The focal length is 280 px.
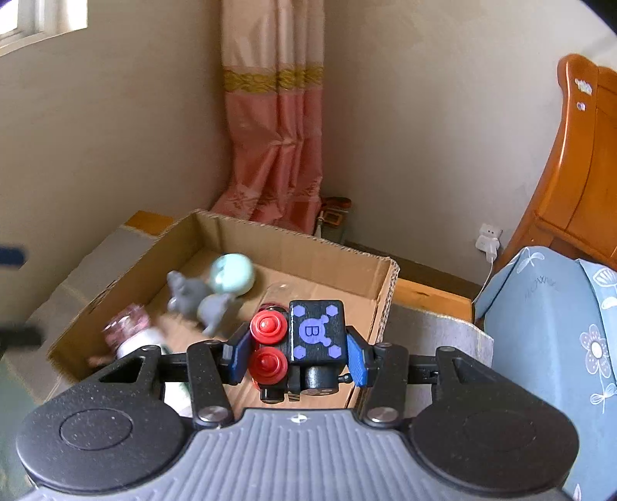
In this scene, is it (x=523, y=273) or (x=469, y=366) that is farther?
(x=523, y=273)

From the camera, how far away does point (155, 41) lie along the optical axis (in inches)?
14.57

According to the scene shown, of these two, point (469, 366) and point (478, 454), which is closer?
point (478, 454)

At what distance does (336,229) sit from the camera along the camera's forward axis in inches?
37.90

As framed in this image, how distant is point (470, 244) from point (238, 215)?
0.81m

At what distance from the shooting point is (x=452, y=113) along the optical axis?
26.74 inches

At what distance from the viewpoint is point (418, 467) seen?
39 millimetres

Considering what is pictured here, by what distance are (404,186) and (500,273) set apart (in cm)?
42.6

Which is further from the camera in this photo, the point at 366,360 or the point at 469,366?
the point at 366,360

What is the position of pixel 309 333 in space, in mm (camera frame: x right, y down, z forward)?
(5, 29, 119)

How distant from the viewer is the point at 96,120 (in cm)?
34.8

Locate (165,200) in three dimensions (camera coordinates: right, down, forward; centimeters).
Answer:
(-30.2, -14.6, 59.3)

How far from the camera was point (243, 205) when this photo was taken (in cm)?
69.1

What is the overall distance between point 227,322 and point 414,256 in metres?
0.96

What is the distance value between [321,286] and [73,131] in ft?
1.48

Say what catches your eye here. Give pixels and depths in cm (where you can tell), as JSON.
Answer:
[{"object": "blue bedcover", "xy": [559, 308]}, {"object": "charger", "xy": [488, 239], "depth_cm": 85.1}, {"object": "black cube toy", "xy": [316, 331], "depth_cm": 12.0}]

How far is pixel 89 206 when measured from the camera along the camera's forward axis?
0.40 metres

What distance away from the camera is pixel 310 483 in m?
0.04
